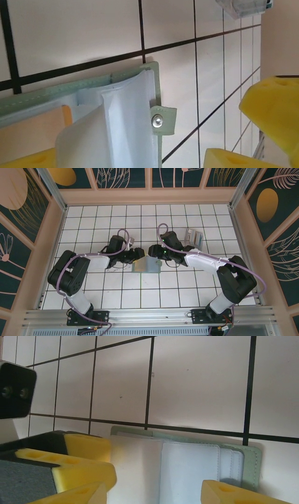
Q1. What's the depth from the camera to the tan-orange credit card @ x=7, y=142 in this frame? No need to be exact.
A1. 0.10 meters

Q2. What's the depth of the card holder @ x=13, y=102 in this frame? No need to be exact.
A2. 0.10 meters

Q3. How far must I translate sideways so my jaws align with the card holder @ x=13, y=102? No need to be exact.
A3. left 0.05 meters

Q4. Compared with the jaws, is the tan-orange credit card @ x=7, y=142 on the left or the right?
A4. left

